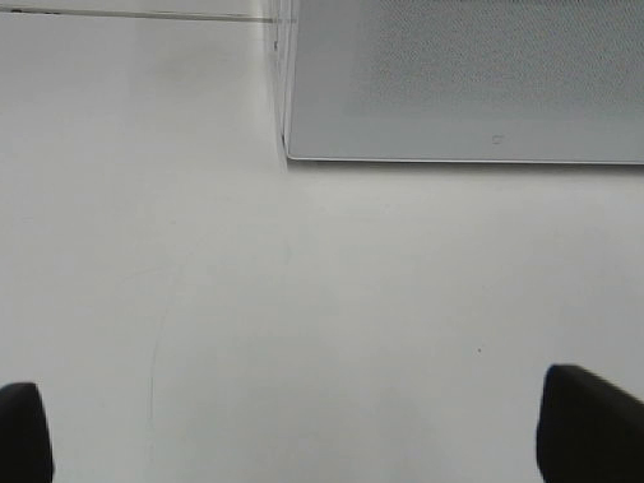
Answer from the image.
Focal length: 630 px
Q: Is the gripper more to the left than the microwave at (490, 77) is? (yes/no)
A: Yes
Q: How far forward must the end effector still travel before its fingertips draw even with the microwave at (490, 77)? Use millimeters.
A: Approximately 405 millimeters
